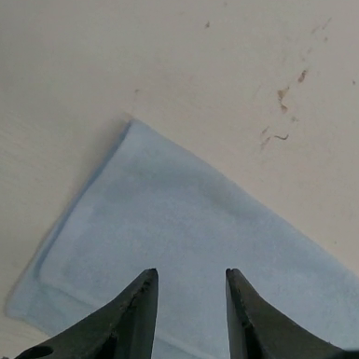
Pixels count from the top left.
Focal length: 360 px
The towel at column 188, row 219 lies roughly 7 inches from the fingertips.
